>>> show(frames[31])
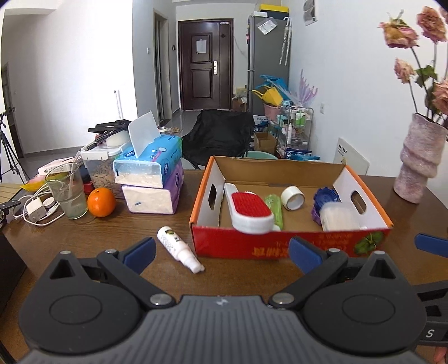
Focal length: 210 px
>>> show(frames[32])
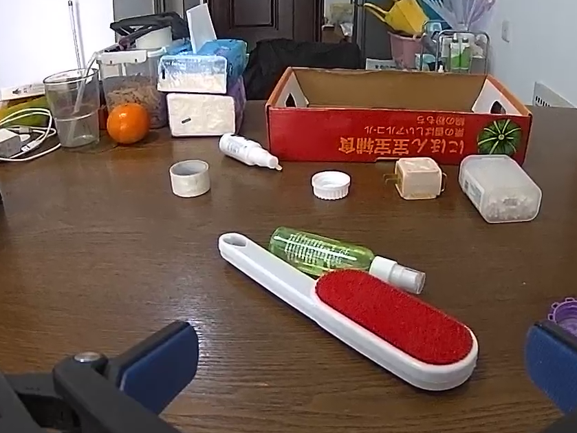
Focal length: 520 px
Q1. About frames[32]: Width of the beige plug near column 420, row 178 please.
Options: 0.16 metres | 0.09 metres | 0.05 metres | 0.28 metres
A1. 0.05 metres

